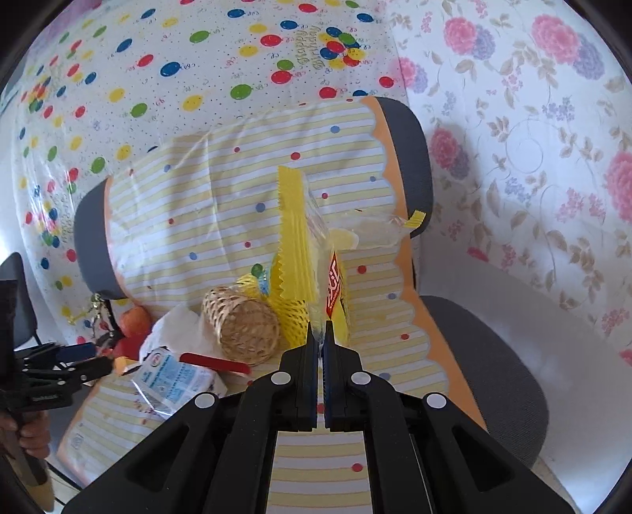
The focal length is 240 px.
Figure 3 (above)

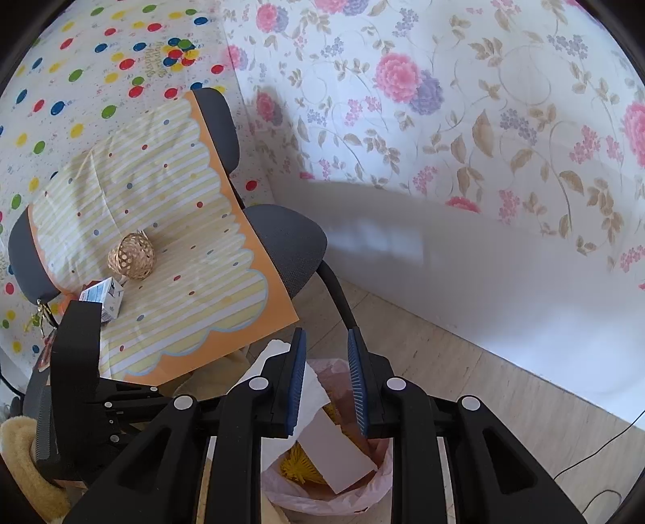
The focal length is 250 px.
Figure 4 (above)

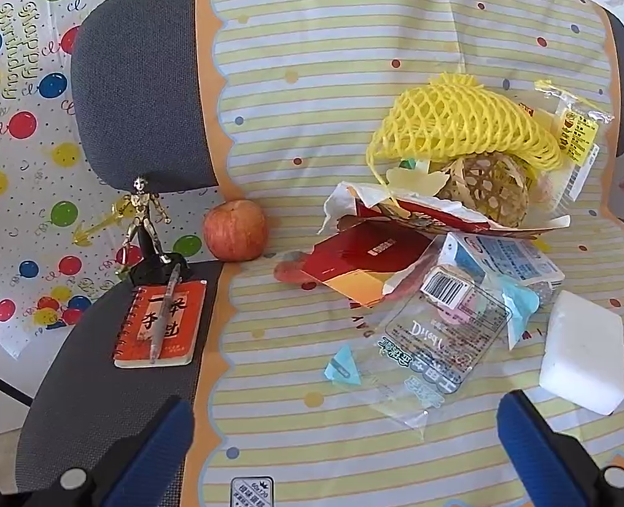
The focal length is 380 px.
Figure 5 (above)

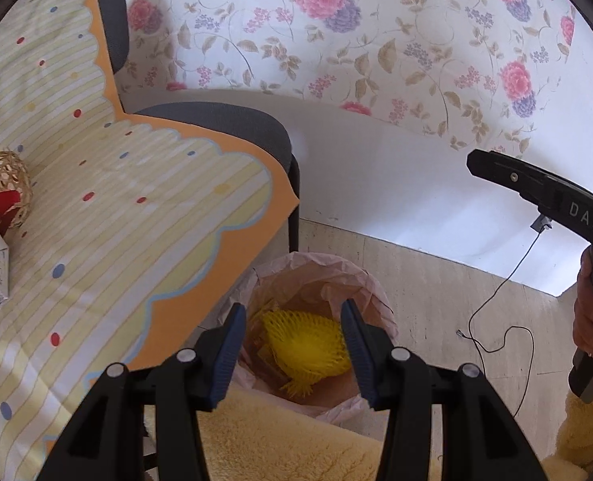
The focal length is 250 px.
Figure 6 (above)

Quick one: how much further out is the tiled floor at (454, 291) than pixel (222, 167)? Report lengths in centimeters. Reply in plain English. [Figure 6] Something like 52 cm.
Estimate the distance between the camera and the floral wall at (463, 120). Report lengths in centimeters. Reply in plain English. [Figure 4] I'd estimate 33 cm.
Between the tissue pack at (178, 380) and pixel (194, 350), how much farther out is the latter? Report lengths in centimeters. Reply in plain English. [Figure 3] Estimated 4 cm.
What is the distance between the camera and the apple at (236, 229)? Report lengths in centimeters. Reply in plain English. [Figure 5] The camera is 41 cm from the apple at (236, 229).
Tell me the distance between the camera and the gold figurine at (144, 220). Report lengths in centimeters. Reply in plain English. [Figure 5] 40 cm from the camera.
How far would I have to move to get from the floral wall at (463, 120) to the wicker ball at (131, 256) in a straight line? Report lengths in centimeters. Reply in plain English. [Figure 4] I get 67 cm.
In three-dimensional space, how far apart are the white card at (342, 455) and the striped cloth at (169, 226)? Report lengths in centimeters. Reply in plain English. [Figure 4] I'd say 62 cm.
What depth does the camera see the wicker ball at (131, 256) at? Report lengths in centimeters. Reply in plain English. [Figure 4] That's 37 cm.
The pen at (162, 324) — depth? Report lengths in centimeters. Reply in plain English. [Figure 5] I'd say 33 cm.
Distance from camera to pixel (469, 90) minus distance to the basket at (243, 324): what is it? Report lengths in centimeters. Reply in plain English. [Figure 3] 8 cm behind.
